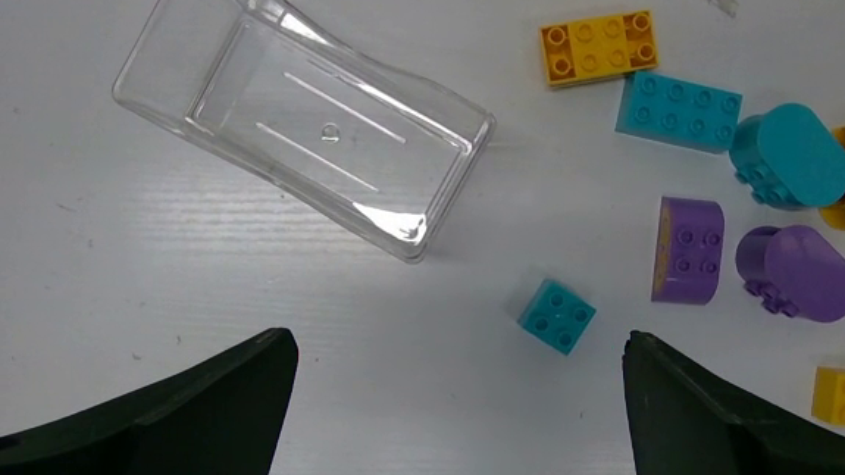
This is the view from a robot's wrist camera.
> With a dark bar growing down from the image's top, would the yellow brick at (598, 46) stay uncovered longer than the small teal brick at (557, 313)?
No.
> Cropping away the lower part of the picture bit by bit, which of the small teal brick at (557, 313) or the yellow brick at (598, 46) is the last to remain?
The yellow brick.
